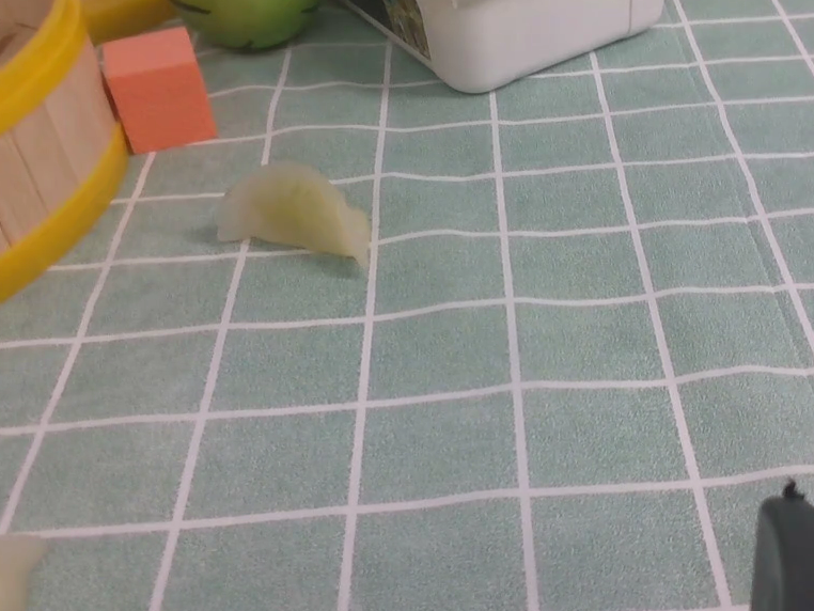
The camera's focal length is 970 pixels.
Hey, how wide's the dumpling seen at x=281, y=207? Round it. 3 centimeters
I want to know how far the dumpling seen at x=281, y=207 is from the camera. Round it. 35 centimeters
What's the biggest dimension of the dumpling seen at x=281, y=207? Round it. 5 centimeters
